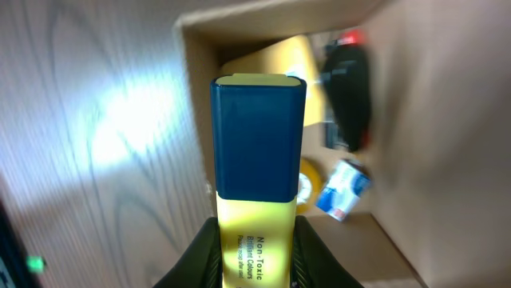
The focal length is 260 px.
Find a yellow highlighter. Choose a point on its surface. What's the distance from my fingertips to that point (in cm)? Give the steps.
Where the fingertips would meet: at (252, 238), depth ≈ 9.5 cm
Yellow highlighter: at (258, 100), depth ≈ 6.5 cm
Forward = object depth − fingertip depth = 6.5 − 9.5 = -3.0 cm
Right of the fingertips ≈ 0.1 cm
Down from the fingertips ≈ -4.5 cm
Total distance = √(forward² + right² + down²) = √((-3.0)² + 0.1² + (-4.5)²) = 5.4 cm
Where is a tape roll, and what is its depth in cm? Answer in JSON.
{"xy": [311, 183], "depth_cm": 24.6}
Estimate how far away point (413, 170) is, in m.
0.17
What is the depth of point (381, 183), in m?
0.23
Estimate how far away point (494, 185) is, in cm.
15.8
